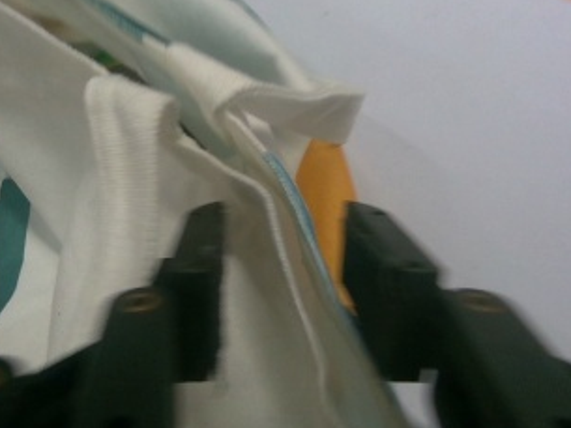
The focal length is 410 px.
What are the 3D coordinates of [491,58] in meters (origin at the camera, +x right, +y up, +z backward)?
(0.142, 0.108, -0.293)

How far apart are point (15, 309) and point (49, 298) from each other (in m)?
0.02

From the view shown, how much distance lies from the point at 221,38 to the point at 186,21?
2.3cm

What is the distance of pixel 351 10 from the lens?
1.060 feet

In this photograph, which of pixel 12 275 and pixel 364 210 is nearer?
pixel 364 210

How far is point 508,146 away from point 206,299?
242 mm

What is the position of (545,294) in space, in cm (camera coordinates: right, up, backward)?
(12.8, -4.0, -21.2)

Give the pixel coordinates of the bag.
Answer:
(43,129)

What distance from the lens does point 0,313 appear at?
0.19 meters

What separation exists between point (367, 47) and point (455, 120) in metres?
0.09

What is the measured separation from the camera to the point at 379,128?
26.3 cm

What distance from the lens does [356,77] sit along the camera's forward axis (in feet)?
0.94

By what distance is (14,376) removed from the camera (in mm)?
54

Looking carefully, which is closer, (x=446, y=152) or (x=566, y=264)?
(x=566, y=264)

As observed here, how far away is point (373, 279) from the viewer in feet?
0.27

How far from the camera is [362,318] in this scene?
0.289 ft

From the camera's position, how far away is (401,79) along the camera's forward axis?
28.4 centimetres

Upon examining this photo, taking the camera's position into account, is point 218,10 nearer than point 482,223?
Yes
